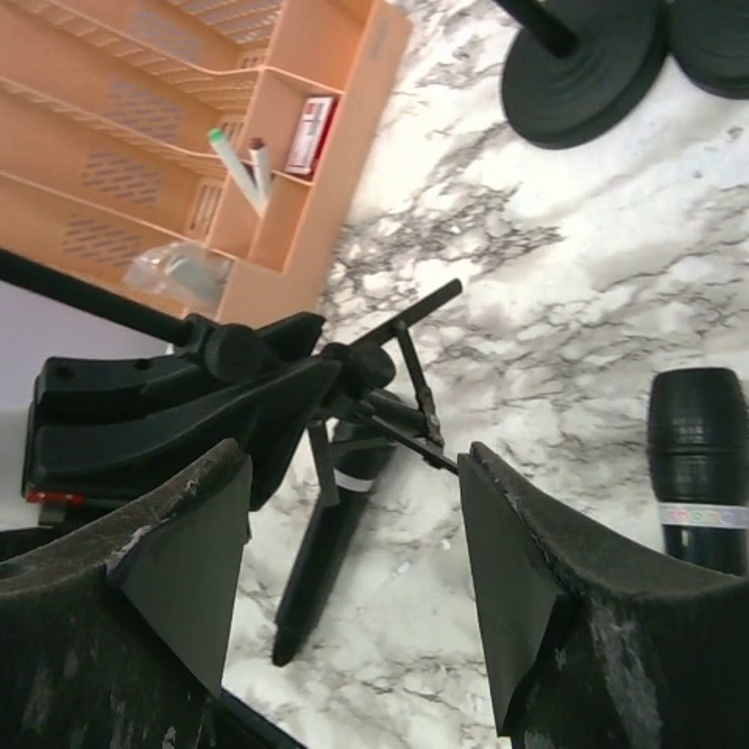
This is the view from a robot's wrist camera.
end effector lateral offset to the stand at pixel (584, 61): 5.3 inches right
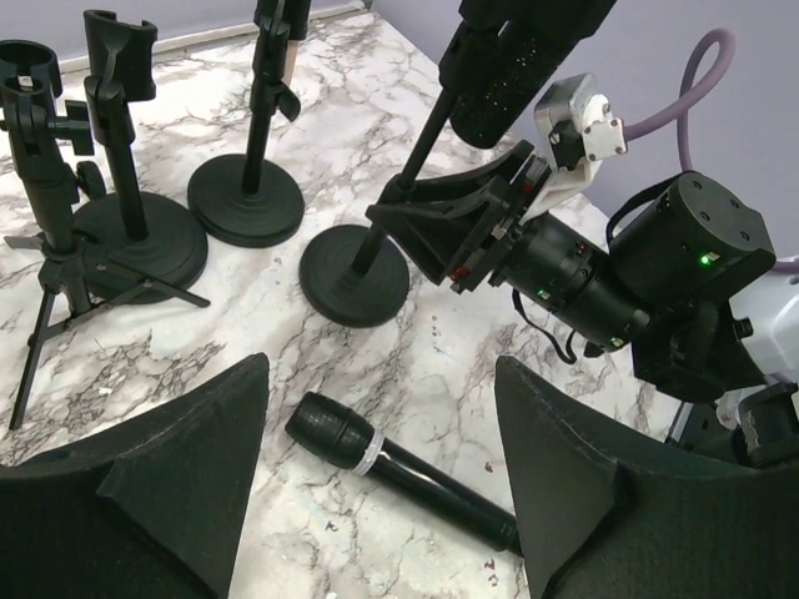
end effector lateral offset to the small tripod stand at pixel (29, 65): 7.5 inches left
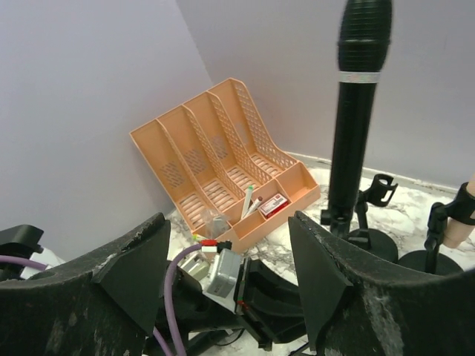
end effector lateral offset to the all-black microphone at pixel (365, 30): 4.4 inches right
